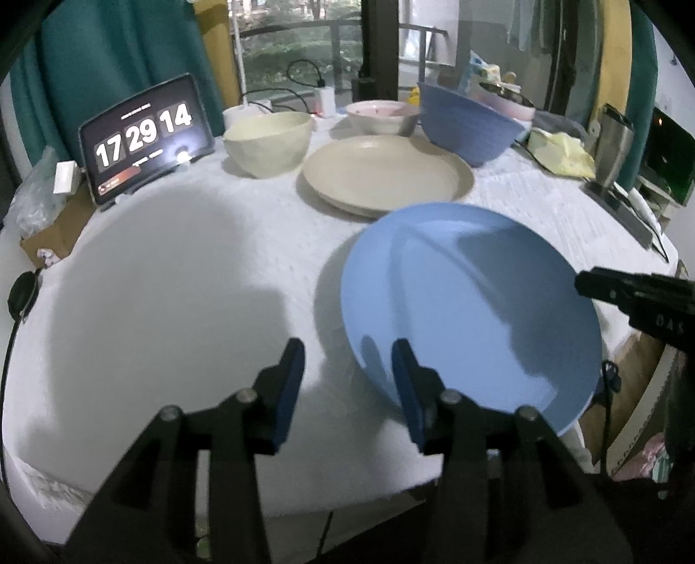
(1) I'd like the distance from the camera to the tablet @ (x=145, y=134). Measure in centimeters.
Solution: 31.3 cm
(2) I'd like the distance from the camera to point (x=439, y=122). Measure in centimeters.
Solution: 28.0 cm
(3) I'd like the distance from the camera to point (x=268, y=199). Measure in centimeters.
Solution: 28.5 cm
